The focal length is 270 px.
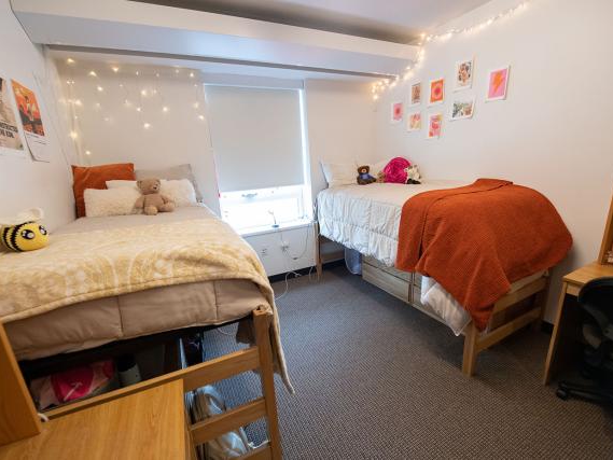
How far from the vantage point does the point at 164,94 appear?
242 cm

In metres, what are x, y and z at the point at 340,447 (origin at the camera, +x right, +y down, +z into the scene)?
(0.16, 1.00, 1.26)

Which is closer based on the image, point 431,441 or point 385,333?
point 431,441

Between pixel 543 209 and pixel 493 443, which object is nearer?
pixel 493 443

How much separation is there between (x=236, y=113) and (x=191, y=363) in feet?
7.44

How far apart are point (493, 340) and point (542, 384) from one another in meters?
0.29

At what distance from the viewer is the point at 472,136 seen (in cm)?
231

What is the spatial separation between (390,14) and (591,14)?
126 centimetres

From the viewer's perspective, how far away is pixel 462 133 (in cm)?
238

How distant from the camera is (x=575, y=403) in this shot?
1399 mm

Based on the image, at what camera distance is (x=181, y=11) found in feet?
5.66

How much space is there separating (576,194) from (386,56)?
1.82 m

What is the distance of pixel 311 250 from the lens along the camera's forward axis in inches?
128

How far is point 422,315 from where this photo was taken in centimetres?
226

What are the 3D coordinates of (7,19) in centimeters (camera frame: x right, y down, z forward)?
(-159, -112, 147)

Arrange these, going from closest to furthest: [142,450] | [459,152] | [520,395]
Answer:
[142,450] < [520,395] < [459,152]

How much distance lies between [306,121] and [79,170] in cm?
209

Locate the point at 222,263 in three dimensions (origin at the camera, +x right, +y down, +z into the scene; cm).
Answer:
(-27, 11, 89)

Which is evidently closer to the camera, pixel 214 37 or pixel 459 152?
pixel 214 37

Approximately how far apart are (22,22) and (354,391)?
284cm

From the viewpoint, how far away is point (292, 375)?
1.72m

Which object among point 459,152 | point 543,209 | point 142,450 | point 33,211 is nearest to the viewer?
point 142,450

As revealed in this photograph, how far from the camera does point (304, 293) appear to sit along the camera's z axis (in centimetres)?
278
